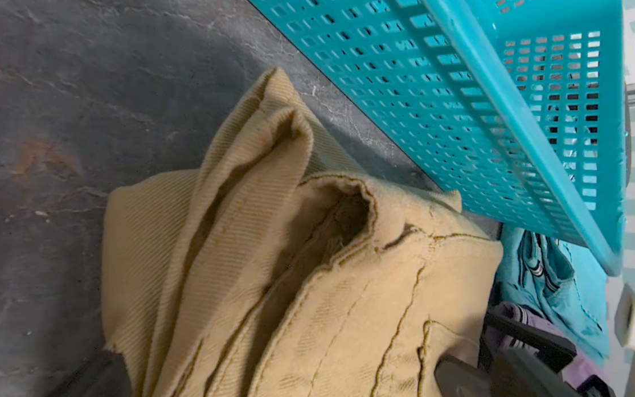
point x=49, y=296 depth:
0.128m
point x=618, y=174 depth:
0.304m
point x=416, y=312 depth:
0.224m
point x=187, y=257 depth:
0.132m
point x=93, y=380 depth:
0.092m
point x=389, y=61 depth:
0.172m
